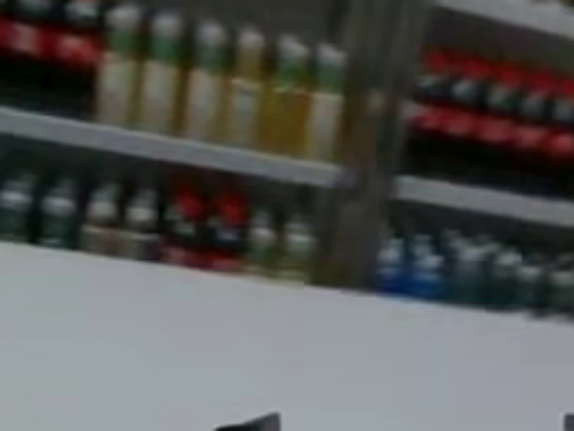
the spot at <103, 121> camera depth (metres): 1.3
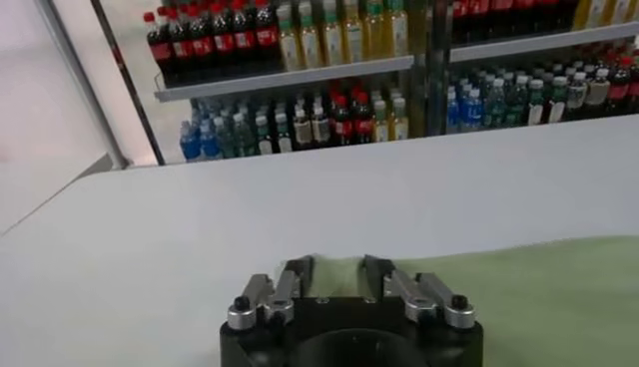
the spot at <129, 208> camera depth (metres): 0.3
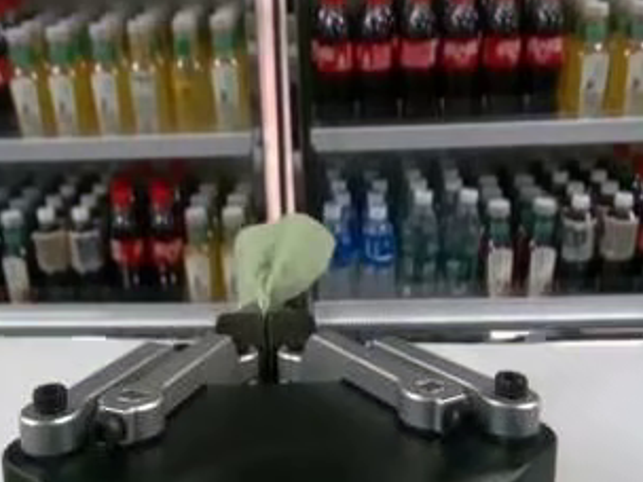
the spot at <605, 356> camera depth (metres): 0.4
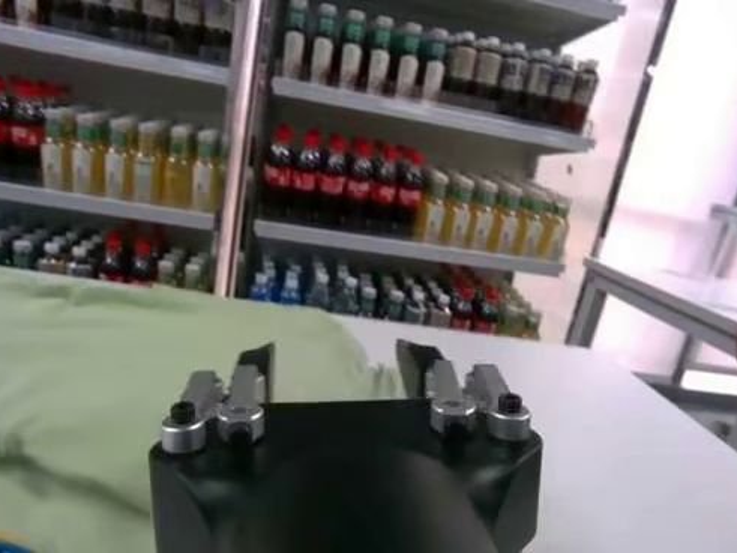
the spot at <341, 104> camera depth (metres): 1.3
